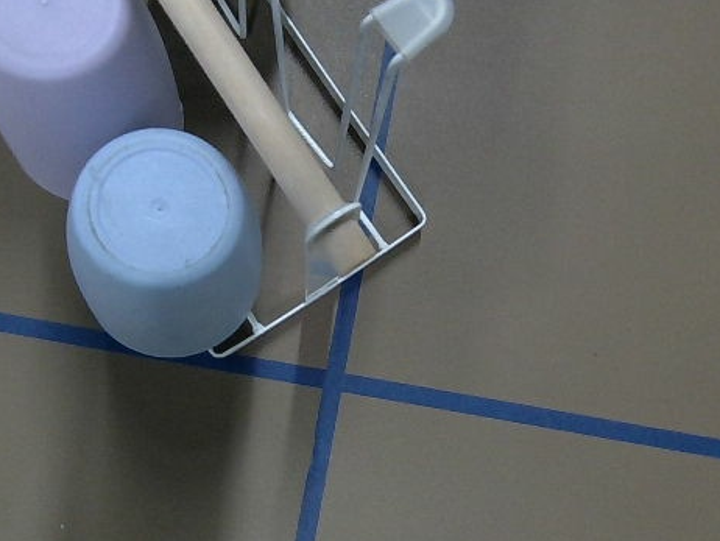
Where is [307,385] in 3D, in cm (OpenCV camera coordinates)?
(-2.8, 6.1, 37.6)

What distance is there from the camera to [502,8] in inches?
16.10

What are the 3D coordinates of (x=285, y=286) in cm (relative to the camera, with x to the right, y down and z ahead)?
(-3.9, 0.8, 38.1)

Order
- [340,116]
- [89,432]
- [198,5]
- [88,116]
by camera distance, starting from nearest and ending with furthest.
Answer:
[198,5] → [88,116] → [89,432] → [340,116]

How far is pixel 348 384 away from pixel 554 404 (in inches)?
4.29

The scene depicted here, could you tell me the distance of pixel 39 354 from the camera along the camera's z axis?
36.6cm

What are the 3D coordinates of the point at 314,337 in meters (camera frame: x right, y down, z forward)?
(-0.024, 0.036, 0.379)

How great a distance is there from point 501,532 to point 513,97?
232 mm

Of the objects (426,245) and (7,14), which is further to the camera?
(426,245)

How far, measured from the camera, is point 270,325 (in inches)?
14.68

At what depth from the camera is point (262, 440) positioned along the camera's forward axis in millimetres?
370

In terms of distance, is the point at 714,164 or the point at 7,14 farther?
the point at 714,164

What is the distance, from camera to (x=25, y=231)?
37.4cm

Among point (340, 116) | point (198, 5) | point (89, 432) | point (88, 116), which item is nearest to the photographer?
point (198, 5)

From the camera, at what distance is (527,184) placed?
39.7 cm

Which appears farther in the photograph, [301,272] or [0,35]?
[301,272]

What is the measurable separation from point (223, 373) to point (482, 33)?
23.2 centimetres

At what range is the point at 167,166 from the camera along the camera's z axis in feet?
0.74

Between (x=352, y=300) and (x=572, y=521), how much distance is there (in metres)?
0.16

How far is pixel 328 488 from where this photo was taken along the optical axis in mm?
369

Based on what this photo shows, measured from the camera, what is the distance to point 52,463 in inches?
14.17

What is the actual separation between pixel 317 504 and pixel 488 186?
192mm

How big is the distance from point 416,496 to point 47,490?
0.630 feet
